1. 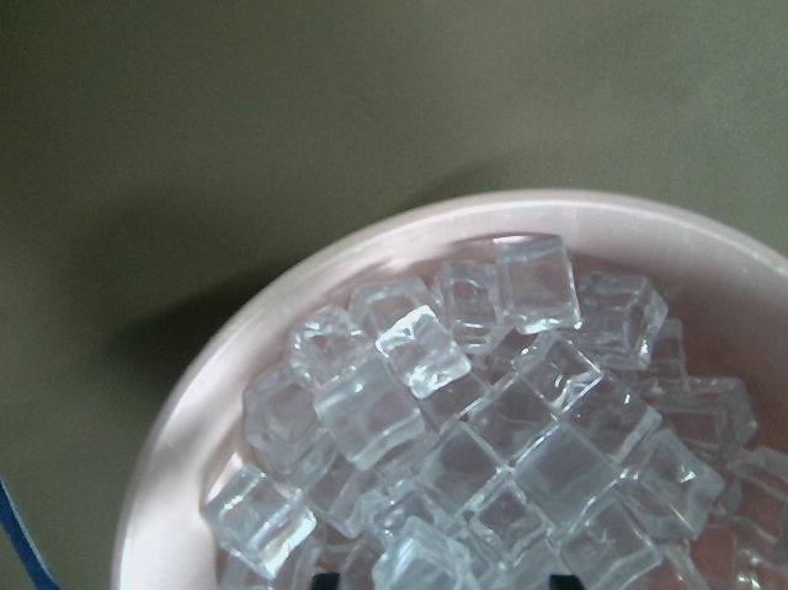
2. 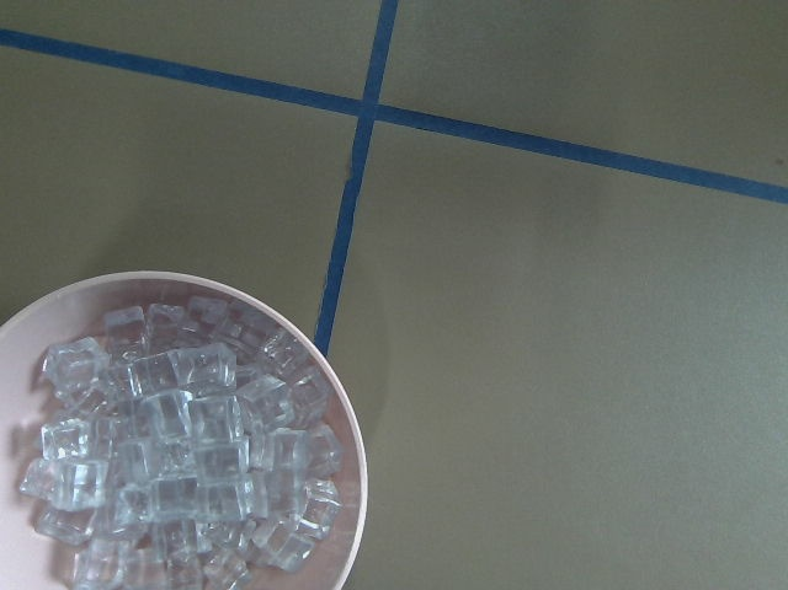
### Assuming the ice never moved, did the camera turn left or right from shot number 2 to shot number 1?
Left

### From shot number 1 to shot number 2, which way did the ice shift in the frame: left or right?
Left

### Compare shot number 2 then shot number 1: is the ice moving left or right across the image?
Right

